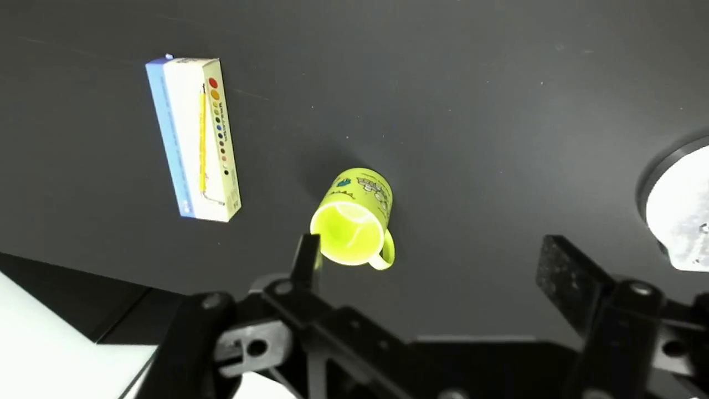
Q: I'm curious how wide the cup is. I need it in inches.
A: roughly 3.6 inches
